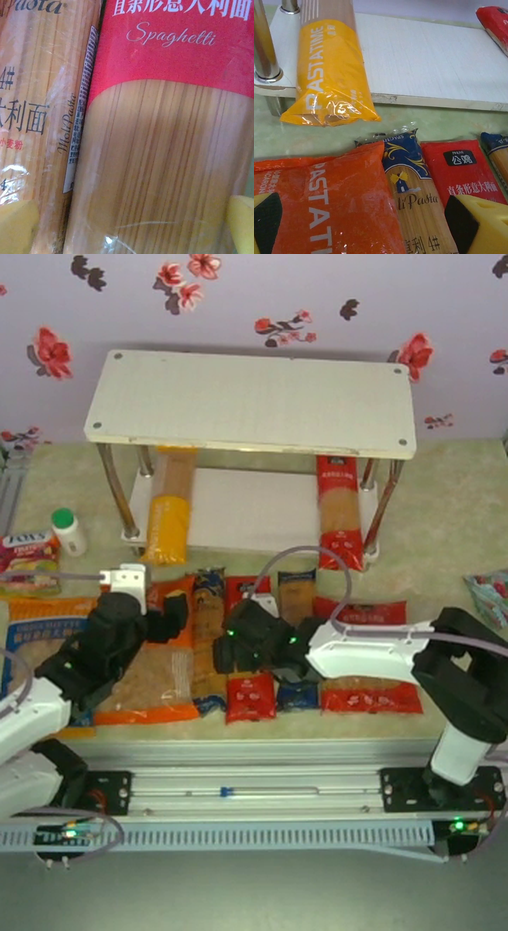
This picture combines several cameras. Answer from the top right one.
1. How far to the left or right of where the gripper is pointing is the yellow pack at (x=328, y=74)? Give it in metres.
0.037 metres left or so.
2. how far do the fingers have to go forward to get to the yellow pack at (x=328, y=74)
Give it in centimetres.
Around 13.2 centimetres to go.
